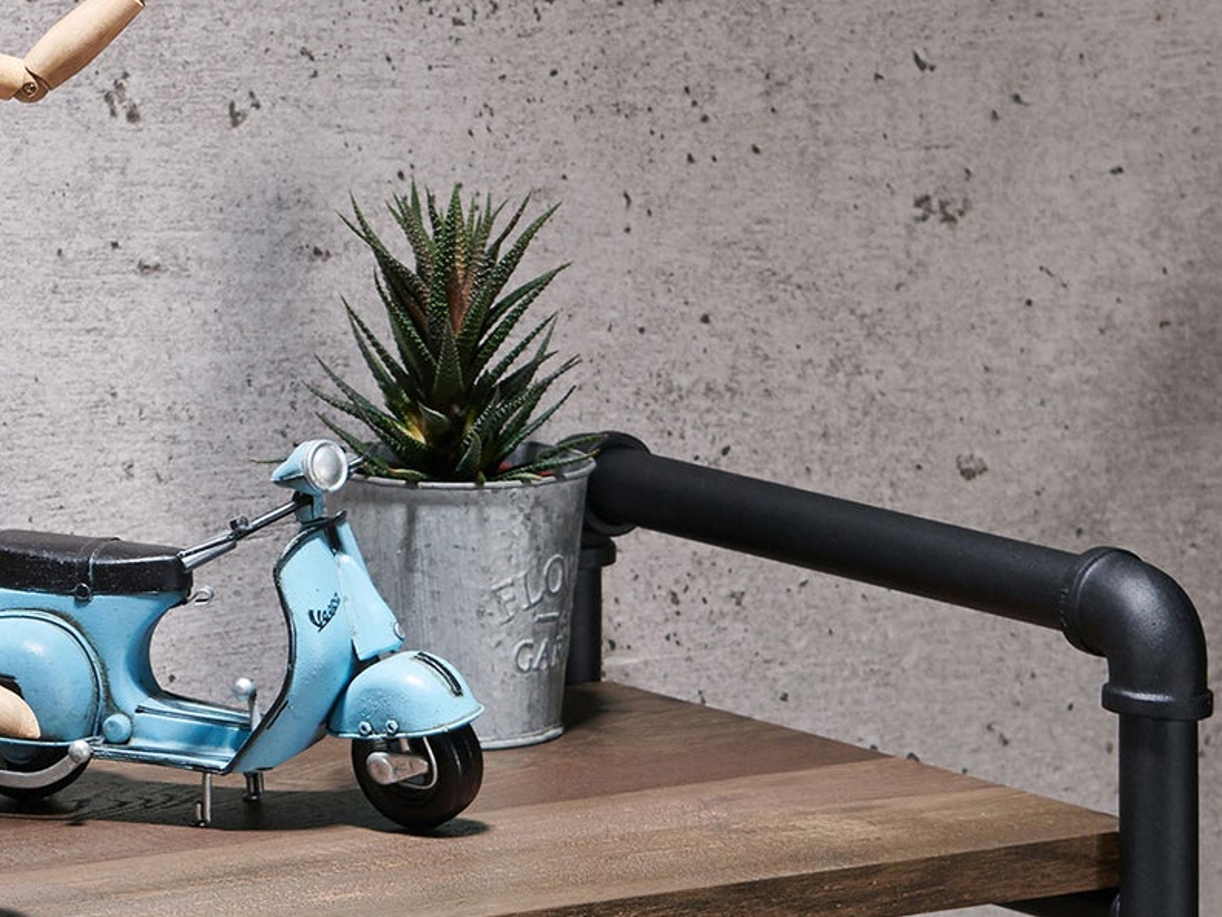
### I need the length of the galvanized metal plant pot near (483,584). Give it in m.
The estimate for the length of the galvanized metal plant pot near (483,584) is 0.09m.

